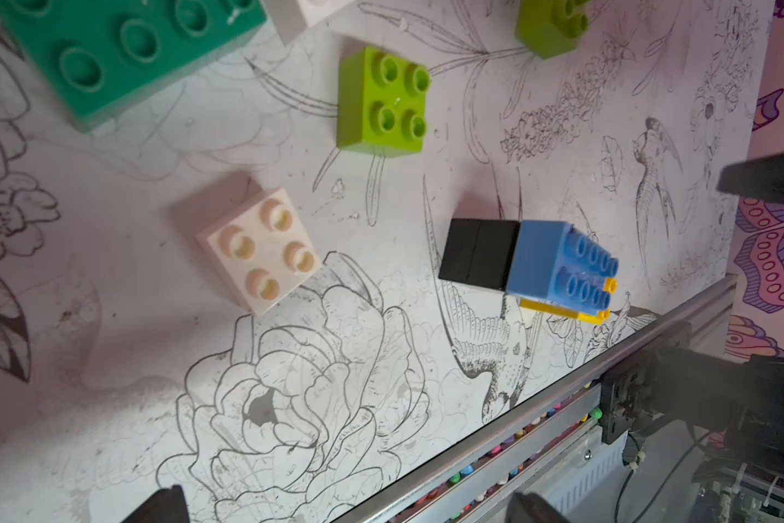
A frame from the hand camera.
[request] If you average the pixel positions of the lime square brick near <384, 84> and the white square plastic brick near <255, 244>, is the result to the left or right of the lime square brick near <384, 84>?
[reply] left
[request] If this photo were rotated 90 degrees counterclockwise, would the white square plastic brick near <255, 244> end up nearer the top or bottom?
[reply] bottom
[request] Suppose the wrist-camera picture is spun 180 degrees. Of the white square plastic brick near <255, 244> or the lime square brick near <384, 84>, which ends up closer to the image's top?
[reply] the white square plastic brick
